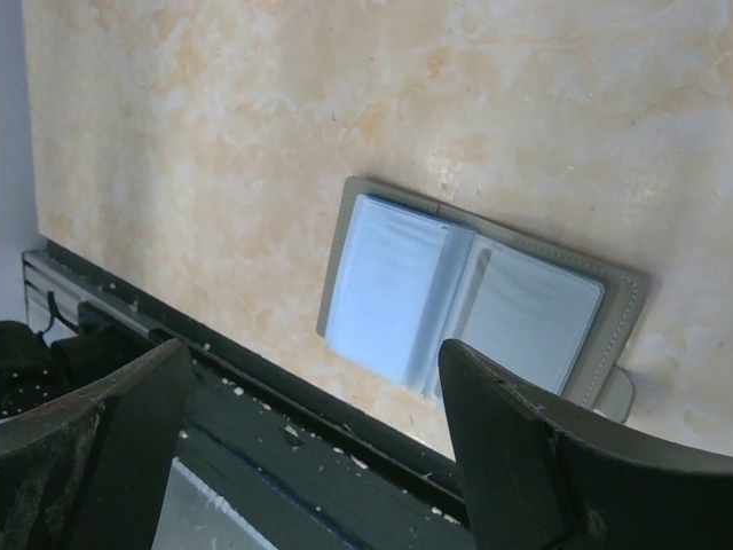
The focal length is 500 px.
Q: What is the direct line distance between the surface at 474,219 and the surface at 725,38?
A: Approx. 11.3cm.
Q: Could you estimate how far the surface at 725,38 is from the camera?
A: Approx. 18.5cm.
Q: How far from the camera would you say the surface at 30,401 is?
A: Approx. 40.6cm.
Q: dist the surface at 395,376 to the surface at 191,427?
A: Approx. 25.7cm.
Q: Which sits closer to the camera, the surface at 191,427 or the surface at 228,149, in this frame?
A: The surface at 228,149.
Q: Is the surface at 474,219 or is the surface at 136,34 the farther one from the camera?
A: The surface at 136,34.
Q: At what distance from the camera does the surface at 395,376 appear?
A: Approx. 27.6cm.
